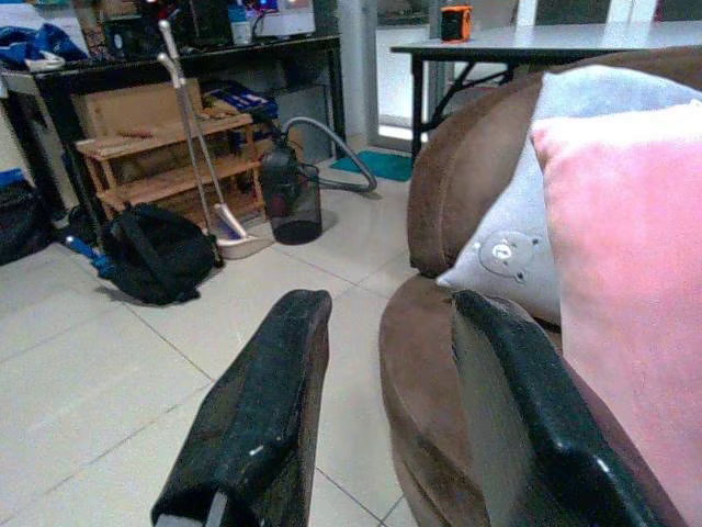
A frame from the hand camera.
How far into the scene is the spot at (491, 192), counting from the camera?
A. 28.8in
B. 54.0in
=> A
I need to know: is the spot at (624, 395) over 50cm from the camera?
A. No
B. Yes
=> A
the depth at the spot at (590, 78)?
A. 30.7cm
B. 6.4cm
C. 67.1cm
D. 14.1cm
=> C
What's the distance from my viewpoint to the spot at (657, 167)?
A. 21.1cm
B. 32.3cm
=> B
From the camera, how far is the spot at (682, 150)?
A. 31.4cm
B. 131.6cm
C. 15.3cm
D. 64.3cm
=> A
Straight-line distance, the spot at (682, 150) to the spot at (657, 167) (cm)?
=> 1.8cm
